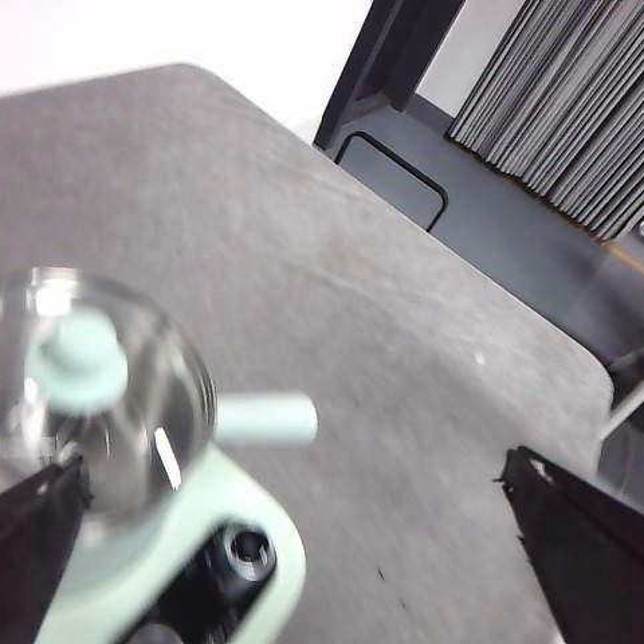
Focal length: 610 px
<question>How far away does the lid at column 62, row 389 sit from the point where this was shot, in inches?</question>
<answer>Approx. 11.7 inches.</answer>
<question>Left or right of the gripper: the lid at column 62, row 389?</question>
<answer>Left.</answer>
